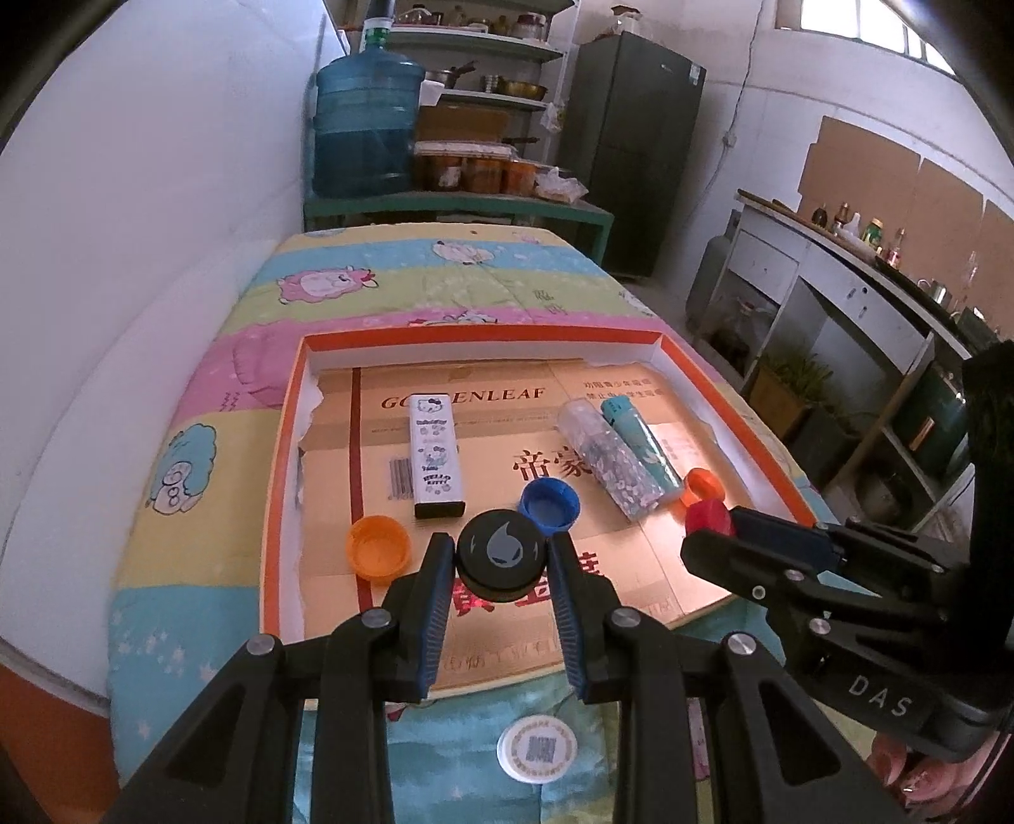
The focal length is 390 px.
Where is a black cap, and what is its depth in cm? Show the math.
Position in the image: (501, 550)
Opposite edges: (500, 509), (500, 602)
Apparent span = 602 - 509 = 93 px
Actual span ~ 3.0 cm
Distance = focal length * actual span / apparent span = 390 * 3.0 / 93 = 12.6 cm
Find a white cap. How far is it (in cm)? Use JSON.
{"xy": [537, 748], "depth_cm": 11.1}
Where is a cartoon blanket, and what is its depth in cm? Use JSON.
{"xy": [184, 605], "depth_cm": 12.7}
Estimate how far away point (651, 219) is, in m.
1.829
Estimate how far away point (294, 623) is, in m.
0.135
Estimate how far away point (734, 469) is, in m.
0.250
